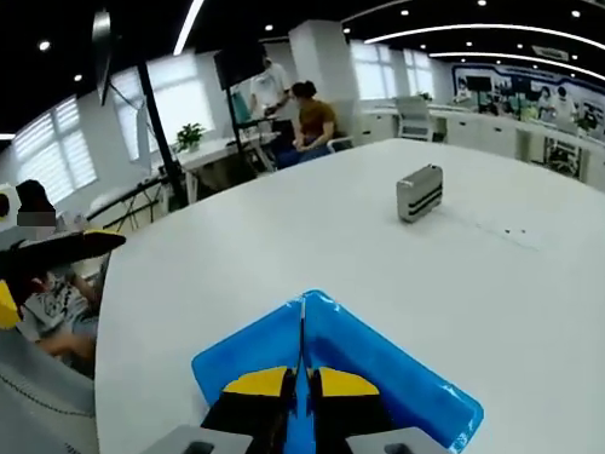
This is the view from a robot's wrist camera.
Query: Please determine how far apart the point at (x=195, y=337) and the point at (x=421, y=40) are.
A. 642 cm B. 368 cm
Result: A
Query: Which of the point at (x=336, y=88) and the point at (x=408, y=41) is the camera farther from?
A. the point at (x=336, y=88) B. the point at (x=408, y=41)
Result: B
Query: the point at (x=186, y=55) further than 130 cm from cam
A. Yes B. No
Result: A
